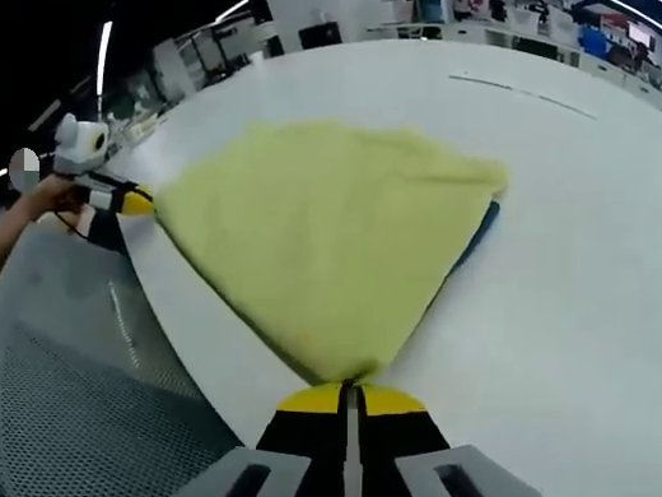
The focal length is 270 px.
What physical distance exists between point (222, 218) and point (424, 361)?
220 millimetres

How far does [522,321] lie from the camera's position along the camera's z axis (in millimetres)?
116

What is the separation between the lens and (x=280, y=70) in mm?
817

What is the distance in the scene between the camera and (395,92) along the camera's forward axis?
14.64 inches

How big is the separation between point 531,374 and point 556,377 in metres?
0.016

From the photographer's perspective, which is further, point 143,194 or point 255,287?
point 143,194

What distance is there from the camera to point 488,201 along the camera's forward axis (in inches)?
6.72

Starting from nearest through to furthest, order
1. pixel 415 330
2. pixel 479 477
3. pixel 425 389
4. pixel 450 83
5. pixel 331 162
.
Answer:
pixel 479 477
pixel 425 389
pixel 415 330
pixel 331 162
pixel 450 83

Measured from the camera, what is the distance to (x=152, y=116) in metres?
1.133

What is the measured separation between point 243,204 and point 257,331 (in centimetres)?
14.1

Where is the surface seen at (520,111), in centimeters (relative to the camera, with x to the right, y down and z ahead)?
(25.2, -19.5, 26.6)

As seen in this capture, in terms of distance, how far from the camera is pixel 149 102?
4.332 meters

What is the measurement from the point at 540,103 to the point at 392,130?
26.8 centimetres

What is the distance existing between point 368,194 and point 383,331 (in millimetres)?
117

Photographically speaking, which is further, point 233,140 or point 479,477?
point 233,140

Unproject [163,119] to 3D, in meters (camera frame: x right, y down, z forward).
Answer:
(-0.896, -0.694, 1.107)

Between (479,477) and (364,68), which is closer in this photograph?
(479,477)

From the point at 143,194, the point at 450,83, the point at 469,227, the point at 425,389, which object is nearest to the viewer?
the point at 425,389

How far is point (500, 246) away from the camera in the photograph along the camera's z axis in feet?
0.492

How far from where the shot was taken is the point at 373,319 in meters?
0.140

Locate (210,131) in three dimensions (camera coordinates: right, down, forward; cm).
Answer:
(-26.2, -25.3, 50.2)

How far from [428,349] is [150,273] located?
10.40 inches

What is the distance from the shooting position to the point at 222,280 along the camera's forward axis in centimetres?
19.5
